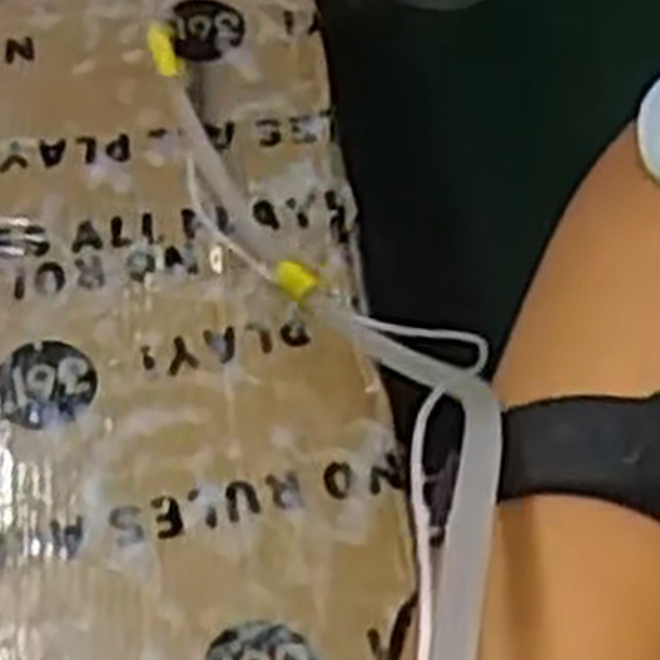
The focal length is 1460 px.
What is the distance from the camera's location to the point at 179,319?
1.597ft

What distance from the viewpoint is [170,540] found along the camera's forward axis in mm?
443

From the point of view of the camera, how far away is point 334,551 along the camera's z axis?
446mm

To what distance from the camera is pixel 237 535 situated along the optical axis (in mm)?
446

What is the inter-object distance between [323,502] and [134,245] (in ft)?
0.378

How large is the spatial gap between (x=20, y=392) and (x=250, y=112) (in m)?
0.145

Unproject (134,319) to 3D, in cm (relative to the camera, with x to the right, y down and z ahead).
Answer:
(-6.6, -0.3, 48.5)

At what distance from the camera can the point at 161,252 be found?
50.3 cm

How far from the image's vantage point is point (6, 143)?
52.6 centimetres

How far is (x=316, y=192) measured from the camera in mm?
521

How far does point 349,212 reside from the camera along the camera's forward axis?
20.56 inches

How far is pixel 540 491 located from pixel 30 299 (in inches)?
10.35

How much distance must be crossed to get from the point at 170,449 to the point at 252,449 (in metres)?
0.026

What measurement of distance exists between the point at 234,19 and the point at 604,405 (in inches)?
13.24

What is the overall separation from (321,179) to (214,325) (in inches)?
2.91

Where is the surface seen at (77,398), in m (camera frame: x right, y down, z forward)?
(-0.081, 0.022, 0.467)

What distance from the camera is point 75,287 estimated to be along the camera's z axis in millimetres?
494

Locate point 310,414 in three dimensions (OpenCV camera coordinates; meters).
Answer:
(-0.006, 0.027, 0.471)
